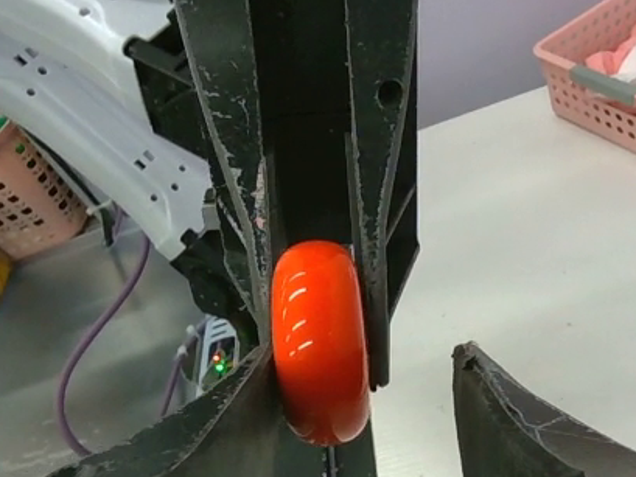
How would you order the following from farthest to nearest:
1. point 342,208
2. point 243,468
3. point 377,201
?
point 342,208, point 377,201, point 243,468

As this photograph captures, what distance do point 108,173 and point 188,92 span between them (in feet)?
0.600

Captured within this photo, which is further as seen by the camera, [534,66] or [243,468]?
[534,66]

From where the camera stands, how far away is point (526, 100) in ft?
2.319

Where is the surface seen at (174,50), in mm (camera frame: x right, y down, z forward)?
(-73, -96, 329)

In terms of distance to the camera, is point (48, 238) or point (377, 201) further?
point (48, 238)

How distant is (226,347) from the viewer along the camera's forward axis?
1.977 feet

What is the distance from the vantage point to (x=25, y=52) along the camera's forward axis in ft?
1.486

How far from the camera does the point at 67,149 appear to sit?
1.539 ft

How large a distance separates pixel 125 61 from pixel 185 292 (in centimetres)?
40.5

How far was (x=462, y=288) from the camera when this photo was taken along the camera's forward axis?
0.541 m

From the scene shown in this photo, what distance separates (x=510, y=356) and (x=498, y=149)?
276 mm

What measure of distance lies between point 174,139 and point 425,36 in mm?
470

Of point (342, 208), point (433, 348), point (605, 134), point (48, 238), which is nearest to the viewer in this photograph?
point (342, 208)

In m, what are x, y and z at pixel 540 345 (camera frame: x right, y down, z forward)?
(0.177, 0.085, 0.465)

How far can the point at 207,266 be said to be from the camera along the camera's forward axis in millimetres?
479

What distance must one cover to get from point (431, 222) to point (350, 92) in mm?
454

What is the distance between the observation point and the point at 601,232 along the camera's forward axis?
1.714 ft

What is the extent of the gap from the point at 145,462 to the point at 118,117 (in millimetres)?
431

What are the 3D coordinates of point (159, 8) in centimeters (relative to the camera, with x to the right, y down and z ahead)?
(-8.4, -12.2, 34.3)

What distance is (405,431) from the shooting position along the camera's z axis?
46.2 cm

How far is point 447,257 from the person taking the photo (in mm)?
578

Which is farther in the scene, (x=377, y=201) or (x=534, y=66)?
(x=534, y=66)
